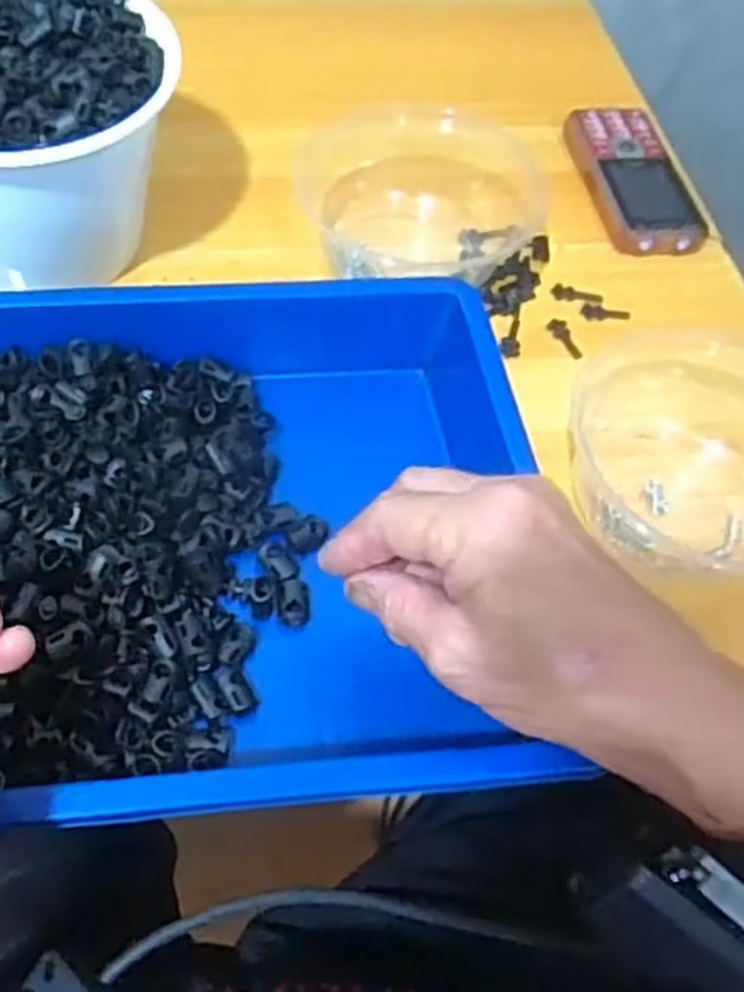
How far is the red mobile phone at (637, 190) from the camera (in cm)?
56.9
